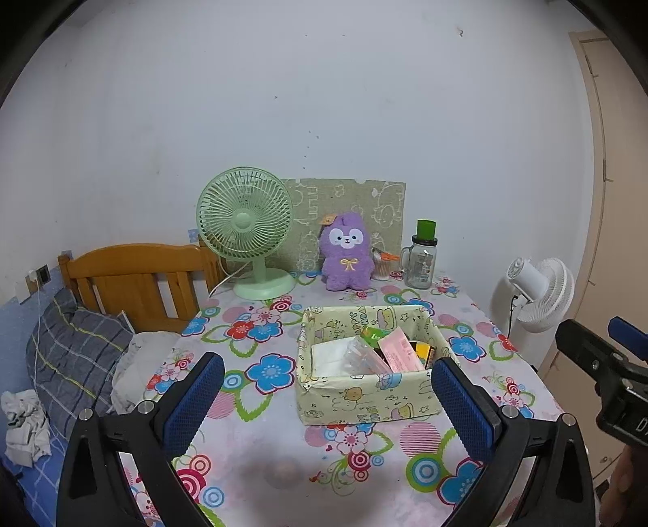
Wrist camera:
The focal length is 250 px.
Suppose the wooden headboard at x=122, y=273 gets bumped leftward in the photo. Does that move it toward the centre?
A) yes
B) no
B) no
If someone accidentally deleted half the image and the part of the wooden headboard at x=122, y=273 survived, which half went, right or left?
A) left
B) right
B) right
Suppose the white floor fan at x=541, y=279 is rotated so it points at the purple plush toy at x=345, y=247. Does it then point left or right in the camera's view?
A) right
B) left
B) left
